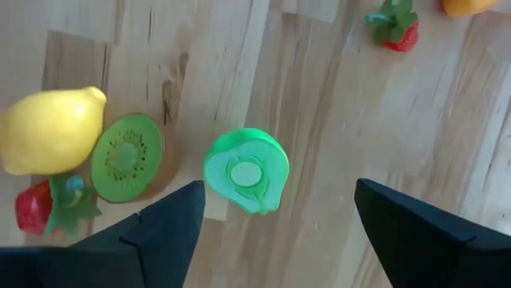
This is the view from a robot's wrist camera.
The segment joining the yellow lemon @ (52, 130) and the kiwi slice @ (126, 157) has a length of 3.7 centimetres.
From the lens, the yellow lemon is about 12.6 centimetres away.
